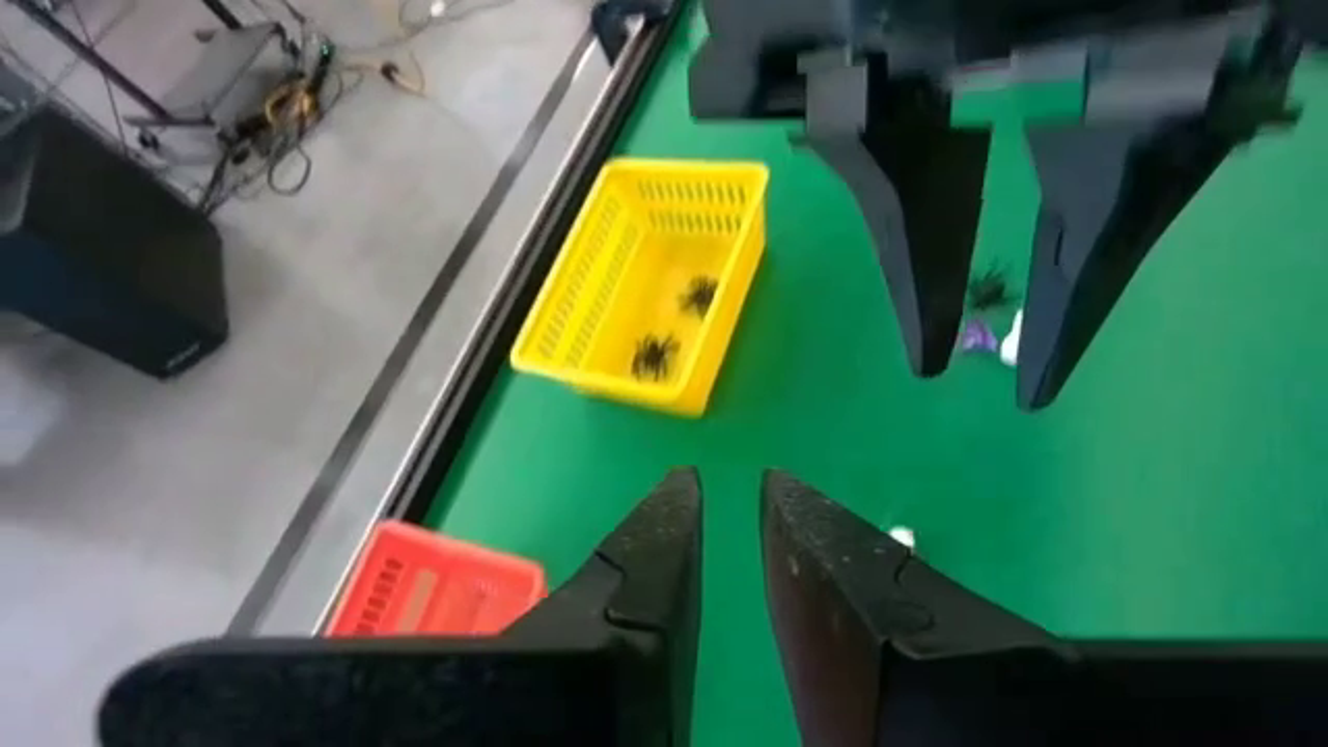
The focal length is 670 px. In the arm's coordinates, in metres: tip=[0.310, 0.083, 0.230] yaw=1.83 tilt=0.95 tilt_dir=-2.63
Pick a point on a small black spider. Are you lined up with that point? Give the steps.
Small black spider: pixel (656, 349)
Going straight down, the gripper lands at: (867, 685)
Offset right in the image ≈ -0.098 m
Offset up in the image ≈ 0.193 m
Image right, in the arm's axes = (cos(yaw), sin(yaw)) = (cos(1.83), sin(1.83)) = (-0.256, 0.967)
Image up, in the arm's axes = (-sin(yaw), cos(yaw)) = (-0.967, -0.256)
Move = offset right × image right + offset up × image up = -0.098 × (-0.256, 0.967) + 0.193 × (-0.967, -0.256) = (-0.162, -0.144) m
Target = tip + move = (0.310, 0.083) + (-0.162, -0.144) = (0.148, -0.061) m
Distance to move = √((-0.162)² + (-0.144)²) = 0.217 m
Lined up (within 0.02 m)? 0.217 ≥ 0.02, so no
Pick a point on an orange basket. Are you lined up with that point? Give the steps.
Orange basket: pixel (436, 588)
Going straight down, the gripper lands at: (867, 685)
Offset right in the image ≈ -0.233 m
Offset up in the image ≈ 0.060 m
Image right, in the arm's axes = (cos(yaw), sin(yaw)) = (cos(1.83), sin(1.83)) = (-0.256, 0.967)
Image up, in the arm's axes = (-sin(yaw), cos(yaw)) = (-0.967, -0.256)
Move = offset right × image right + offset up × image up = -0.233 × (-0.256, 0.967) + 0.060 × (-0.967, -0.256) = (0.002, -0.241) m
Target = tip + move = (0.310, 0.083) + (0.002, -0.241) = (0.312, -0.158) m
Distance to move = √(0.002² + (-0.241)²) = 0.241 m
Lined up (within 0.02 m)? 0.241 ≥ 0.02, so no
